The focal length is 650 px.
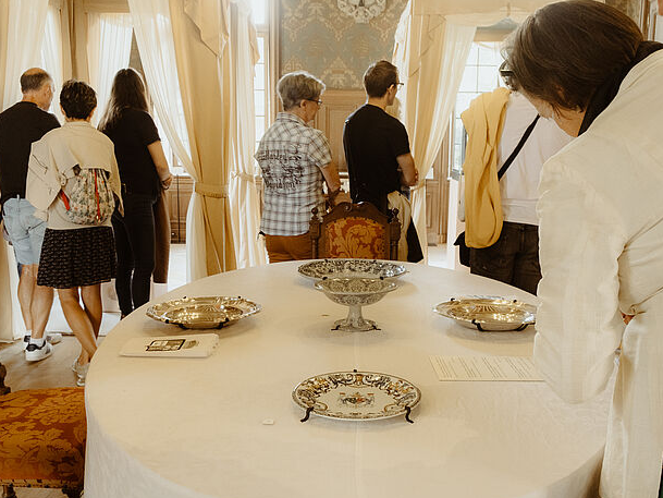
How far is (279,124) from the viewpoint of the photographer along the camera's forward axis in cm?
336

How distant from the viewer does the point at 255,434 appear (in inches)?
46.8

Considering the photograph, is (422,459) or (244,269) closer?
(422,459)

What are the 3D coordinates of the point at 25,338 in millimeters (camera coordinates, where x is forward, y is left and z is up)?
(3987, 1882, -549)

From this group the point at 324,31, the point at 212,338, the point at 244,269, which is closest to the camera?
the point at 212,338

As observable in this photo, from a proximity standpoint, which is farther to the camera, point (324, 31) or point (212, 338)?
point (324, 31)

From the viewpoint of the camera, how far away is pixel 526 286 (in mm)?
3039

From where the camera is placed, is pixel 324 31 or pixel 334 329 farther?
pixel 324 31

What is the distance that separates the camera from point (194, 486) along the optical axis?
3.29 ft

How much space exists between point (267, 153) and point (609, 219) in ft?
8.66

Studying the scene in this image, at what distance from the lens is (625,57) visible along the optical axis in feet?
3.11

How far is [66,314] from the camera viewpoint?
3.36m

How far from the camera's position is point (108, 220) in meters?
3.32

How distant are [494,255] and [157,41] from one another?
8.64ft

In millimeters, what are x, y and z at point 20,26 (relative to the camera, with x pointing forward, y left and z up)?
(4090, 1957, 1395)

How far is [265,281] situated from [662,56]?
179cm

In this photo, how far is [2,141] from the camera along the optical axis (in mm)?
3626

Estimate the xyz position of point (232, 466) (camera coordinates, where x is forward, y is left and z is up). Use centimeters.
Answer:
(107, 16, -36)

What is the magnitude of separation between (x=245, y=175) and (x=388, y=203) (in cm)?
172

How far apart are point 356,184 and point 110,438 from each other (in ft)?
8.51

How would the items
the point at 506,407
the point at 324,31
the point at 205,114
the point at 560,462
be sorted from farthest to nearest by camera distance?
1. the point at 324,31
2. the point at 205,114
3. the point at 506,407
4. the point at 560,462

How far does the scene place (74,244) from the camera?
10.6 ft

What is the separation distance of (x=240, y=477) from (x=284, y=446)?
0.13m
